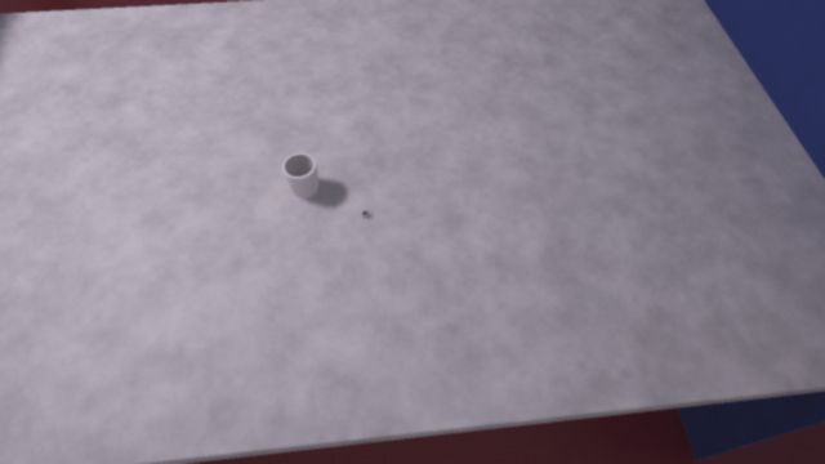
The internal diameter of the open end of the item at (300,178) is 5 cm.
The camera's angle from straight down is 32°.
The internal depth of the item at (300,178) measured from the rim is 6 cm.
